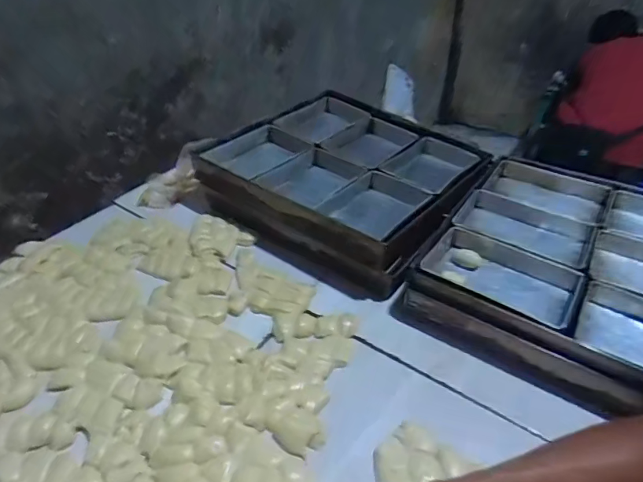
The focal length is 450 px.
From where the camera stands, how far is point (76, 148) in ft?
4.118

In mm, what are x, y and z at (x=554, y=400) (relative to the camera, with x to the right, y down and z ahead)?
(317, 217, 614)

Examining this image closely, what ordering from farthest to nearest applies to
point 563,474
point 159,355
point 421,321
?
point 421,321 > point 159,355 > point 563,474

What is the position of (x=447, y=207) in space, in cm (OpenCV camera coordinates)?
(25.0, -6.7, 89.5)

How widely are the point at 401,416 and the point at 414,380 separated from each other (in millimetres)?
60

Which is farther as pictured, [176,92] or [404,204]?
[176,92]

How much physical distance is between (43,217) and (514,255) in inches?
45.90

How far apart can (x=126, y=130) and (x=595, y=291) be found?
4.209ft

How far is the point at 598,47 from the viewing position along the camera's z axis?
5.960 feet

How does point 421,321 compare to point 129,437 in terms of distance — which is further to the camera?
point 421,321

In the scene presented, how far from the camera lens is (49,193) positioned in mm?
1202

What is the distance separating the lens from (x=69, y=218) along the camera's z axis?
4.145 ft

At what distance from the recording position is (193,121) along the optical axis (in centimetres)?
160.2

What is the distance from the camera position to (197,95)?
1.583 metres

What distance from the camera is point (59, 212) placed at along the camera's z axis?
1241 millimetres

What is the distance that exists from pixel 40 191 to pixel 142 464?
918 mm

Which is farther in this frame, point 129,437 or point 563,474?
point 129,437

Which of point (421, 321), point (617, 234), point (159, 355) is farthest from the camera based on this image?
point (617, 234)

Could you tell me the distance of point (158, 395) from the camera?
618mm

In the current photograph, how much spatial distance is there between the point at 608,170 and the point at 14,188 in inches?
91.21

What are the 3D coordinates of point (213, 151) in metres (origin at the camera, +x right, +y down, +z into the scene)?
(-0.234, -0.194, 0.982)

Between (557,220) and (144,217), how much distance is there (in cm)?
81.3

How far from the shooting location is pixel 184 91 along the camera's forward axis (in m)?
1.514
